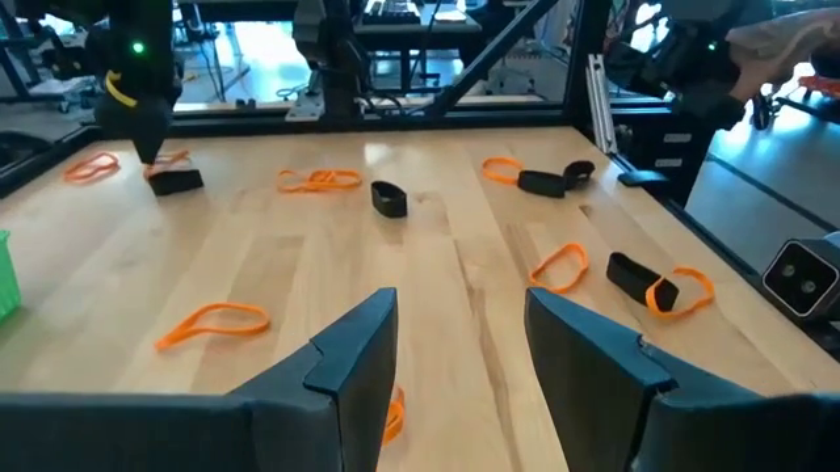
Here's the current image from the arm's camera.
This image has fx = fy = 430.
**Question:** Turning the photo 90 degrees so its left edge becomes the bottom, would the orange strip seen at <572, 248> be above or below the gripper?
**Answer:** above

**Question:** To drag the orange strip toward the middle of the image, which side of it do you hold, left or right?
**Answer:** left

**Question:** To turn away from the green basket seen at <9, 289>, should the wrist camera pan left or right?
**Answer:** right

